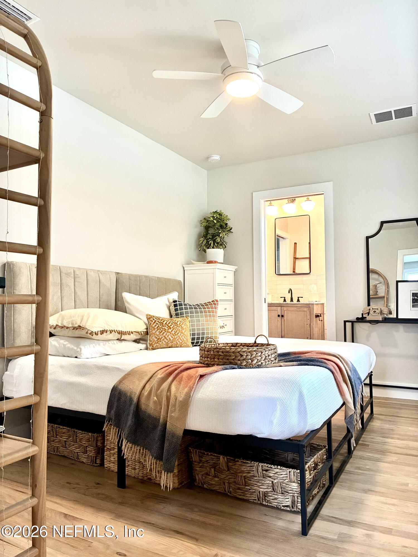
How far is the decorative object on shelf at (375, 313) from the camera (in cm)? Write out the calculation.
Opposite edges: (362, 313), (391, 313)
Physical size: about 26.5 cm
Apparent size = 391 - 362 = 29 px
Focal length: about 420 px
Distance from the camera = focal length * physical size / apparent size = 420 * 26.5 / 29 = 383.8 cm
